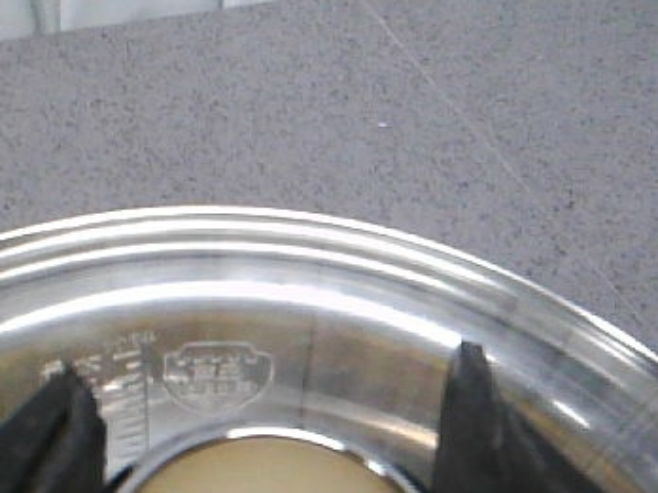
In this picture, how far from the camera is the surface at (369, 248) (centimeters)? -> 21.0cm
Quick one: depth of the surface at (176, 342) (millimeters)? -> 207mm
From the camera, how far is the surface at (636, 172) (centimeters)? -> 47.6cm
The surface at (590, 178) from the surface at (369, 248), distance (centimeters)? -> 28.8cm
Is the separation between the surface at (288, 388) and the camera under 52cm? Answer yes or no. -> Yes
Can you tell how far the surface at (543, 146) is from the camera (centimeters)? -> 48.4cm
